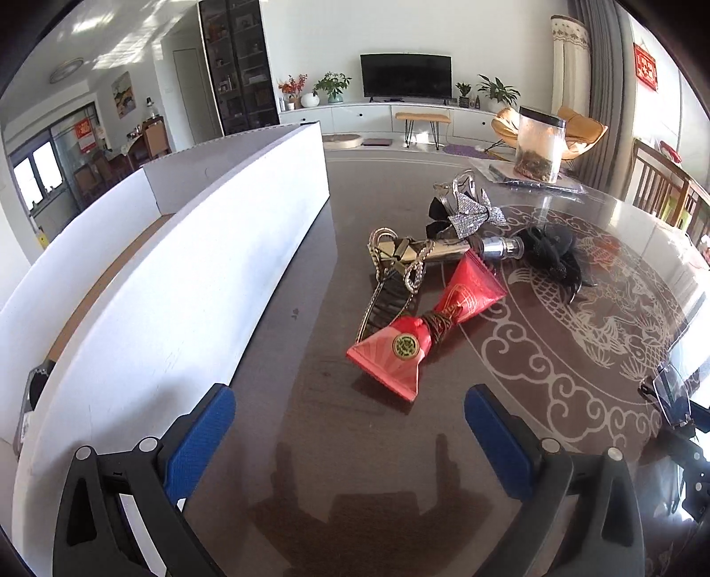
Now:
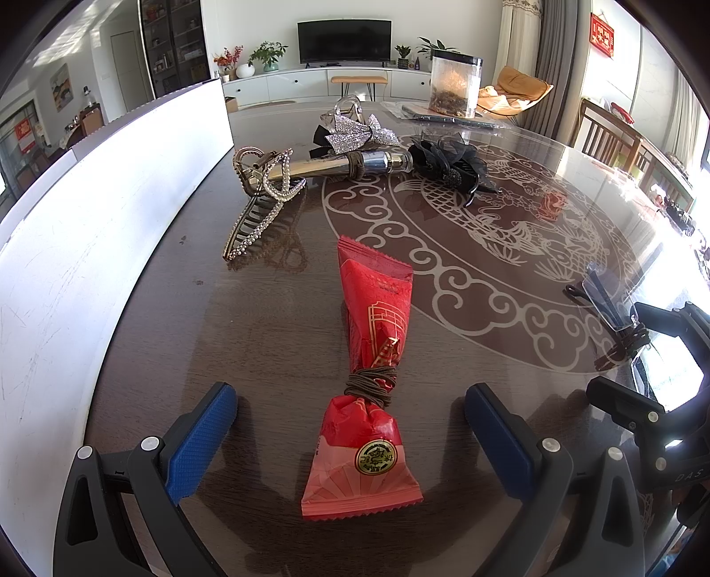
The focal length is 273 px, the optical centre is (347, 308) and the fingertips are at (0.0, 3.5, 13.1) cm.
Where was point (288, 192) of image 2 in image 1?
[418, 282]
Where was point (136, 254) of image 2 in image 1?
[244, 325]
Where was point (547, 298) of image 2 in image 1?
[626, 399]
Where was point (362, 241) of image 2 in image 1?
[489, 345]
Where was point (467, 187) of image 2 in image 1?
[569, 280]
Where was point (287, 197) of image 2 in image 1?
[417, 287]
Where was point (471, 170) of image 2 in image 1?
[574, 263]
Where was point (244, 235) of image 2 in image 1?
[372, 325]
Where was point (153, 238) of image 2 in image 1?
[260, 304]
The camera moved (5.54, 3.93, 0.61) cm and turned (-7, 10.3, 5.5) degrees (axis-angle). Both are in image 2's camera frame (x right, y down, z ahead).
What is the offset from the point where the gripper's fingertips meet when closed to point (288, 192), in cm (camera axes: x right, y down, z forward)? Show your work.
Same point in image 1: (418, 282)
Lens distortion: too large to triangulate
Depth ≈ 18.2 cm
Right of the camera ≈ -4.3 cm
Down from the camera ≈ -8.3 cm
Offset = (right, down, depth) - fingertips = (-4.3, -8.3, 18.2) - (0.0, 3.5, 13.1) = (-4.3, -11.8, 5.1) cm
Between the fingers? no
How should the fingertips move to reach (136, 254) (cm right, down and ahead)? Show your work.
Same point in image 1: (244, 325)
Lens distortion: too large to triangulate
Depth ≈ 15.5 cm
Right of the camera ≈ -15.6 cm
Down from the camera ≈ -4.0 cm
Offset = (right, down, depth) - fingertips = (-15.6, -4.0, 15.5) - (0.0, 3.5, 13.1) = (-15.6, -7.5, 2.4) cm
Between the fingers? no
